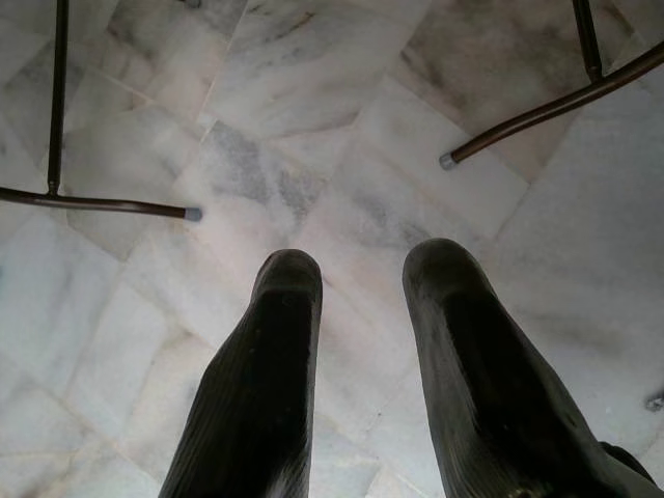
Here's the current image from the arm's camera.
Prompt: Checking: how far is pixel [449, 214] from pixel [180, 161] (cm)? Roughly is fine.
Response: around 53 cm

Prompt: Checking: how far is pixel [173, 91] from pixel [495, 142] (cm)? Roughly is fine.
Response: around 64 cm

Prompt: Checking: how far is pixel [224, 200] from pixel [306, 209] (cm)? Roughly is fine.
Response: around 16 cm

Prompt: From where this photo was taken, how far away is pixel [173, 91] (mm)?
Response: around 882 mm

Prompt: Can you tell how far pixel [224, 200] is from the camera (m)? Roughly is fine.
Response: around 0.81 m

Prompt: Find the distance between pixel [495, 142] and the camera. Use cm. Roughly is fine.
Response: around 67 cm

